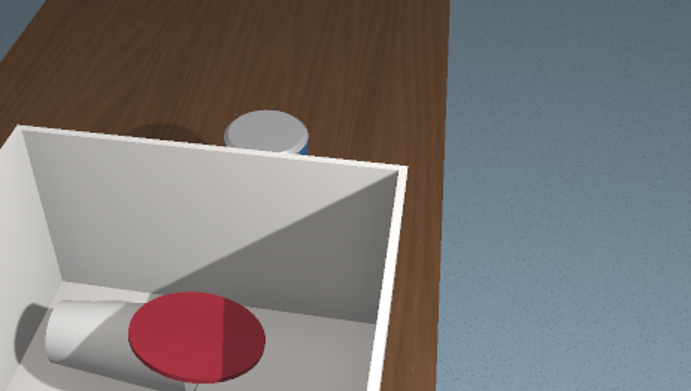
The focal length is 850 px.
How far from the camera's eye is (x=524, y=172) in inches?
74.96

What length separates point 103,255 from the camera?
71.1 centimetres

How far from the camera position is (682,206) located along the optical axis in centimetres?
183.6

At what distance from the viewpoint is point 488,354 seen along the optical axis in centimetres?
150.5

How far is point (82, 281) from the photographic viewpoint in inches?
28.98

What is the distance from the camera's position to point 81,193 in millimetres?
667

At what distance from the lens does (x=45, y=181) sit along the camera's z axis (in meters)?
0.66

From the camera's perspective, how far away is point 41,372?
661 mm

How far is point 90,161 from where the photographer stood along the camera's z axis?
0.64 m
